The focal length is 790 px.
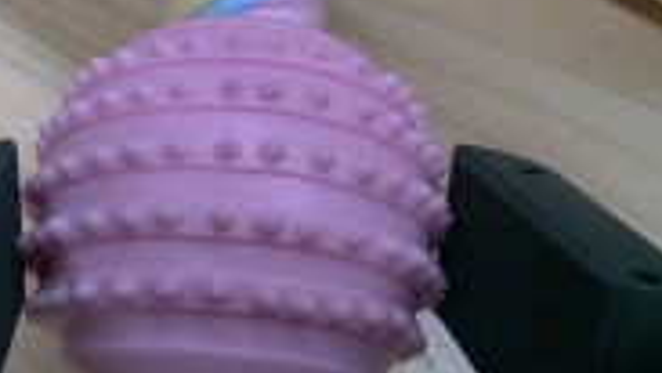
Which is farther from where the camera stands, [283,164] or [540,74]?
[540,74]

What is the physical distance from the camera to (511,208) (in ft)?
0.29

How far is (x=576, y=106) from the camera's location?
163mm

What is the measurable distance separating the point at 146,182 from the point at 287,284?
0.02 m

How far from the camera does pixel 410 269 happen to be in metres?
0.09

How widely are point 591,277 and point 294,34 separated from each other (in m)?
0.04

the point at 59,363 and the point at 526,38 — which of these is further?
the point at 526,38

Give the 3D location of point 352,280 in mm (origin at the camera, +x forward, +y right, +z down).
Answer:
(85, 2, 10)

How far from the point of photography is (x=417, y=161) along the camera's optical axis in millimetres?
95

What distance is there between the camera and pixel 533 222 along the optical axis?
3.40 inches

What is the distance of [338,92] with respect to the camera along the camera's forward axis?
0.09 metres

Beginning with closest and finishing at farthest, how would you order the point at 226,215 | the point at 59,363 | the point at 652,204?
the point at 226,215 → the point at 59,363 → the point at 652,204

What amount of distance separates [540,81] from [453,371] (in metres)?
0.06

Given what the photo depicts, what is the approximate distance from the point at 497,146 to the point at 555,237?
0.07 meters

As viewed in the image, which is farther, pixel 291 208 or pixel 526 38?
pixel 526 38

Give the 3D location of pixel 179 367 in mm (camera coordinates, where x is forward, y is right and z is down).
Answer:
(80, -16, 19)

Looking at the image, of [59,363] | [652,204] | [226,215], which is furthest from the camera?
[652,204]

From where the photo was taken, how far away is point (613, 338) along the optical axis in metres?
0.08

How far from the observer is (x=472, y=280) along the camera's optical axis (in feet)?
0.32

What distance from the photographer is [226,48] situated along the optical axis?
0.09m

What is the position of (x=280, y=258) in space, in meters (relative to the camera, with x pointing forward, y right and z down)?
(0.081, -0.005, 0.007)
